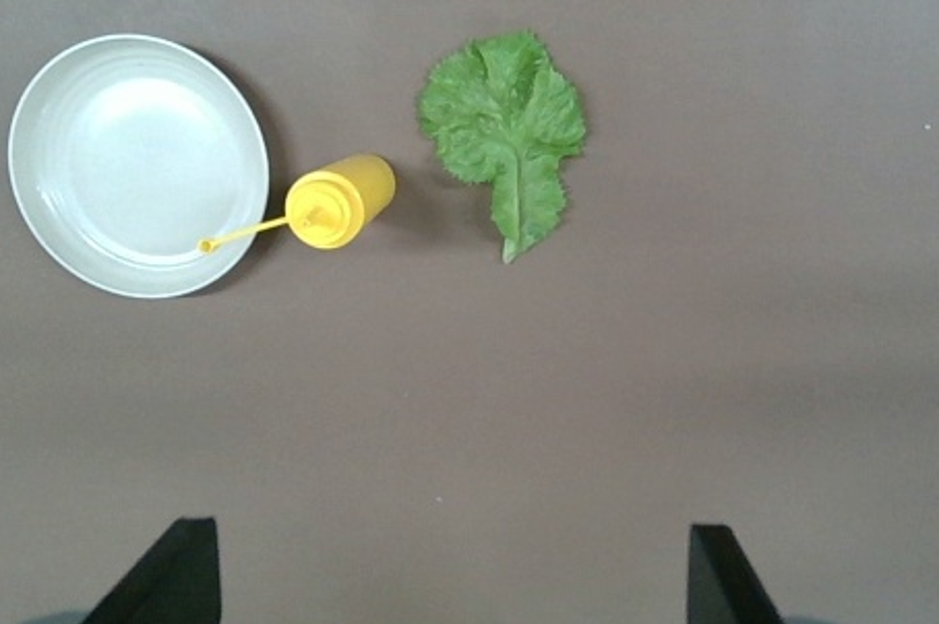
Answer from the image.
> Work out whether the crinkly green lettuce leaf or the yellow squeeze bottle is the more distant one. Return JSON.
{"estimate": "crinkly green lettuce leaf"}
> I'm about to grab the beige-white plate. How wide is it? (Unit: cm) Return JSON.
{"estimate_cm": 19.2}
